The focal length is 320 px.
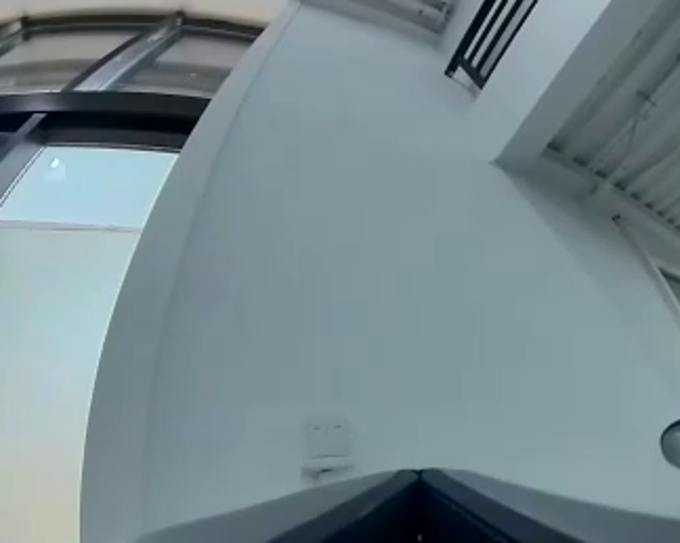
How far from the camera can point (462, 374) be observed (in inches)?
23.85

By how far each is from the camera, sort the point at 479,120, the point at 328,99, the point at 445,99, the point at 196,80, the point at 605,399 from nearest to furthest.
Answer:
1. the point at 605,399
2. the point at 328,99
3. the point at 479,120
4. the point at 445,99
5. the point at 196,80

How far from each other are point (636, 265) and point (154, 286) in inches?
82.70

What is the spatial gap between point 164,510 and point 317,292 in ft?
1.514

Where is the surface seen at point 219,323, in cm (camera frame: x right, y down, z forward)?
(-21.8, 9.0, 56.1)

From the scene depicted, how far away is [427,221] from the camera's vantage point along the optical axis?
0.896 meters

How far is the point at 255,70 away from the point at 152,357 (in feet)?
4.004

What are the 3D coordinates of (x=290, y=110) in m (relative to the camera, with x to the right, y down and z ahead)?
(-0.188, -0.574, 1.097)

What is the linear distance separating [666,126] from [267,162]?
85.48 inches

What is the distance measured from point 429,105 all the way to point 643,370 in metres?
1.567

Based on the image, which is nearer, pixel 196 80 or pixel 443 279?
pixel 443 279

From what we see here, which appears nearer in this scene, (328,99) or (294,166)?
(294,166)

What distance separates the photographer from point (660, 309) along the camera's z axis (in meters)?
1.087

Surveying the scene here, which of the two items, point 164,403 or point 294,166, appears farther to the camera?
point 294,166

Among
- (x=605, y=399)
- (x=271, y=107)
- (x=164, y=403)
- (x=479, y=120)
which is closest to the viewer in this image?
(x=164, y=403)

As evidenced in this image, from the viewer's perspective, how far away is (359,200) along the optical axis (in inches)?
34.28

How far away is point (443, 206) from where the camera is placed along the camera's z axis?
3.180 ft

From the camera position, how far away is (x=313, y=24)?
79.16 inches

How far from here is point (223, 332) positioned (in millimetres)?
553

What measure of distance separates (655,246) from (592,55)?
5.890ft

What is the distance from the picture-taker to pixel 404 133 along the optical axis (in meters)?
1.219

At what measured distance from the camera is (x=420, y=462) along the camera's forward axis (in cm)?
47.6

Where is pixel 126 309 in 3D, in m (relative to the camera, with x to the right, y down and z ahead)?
(-0.372, 0.057, 0.517)
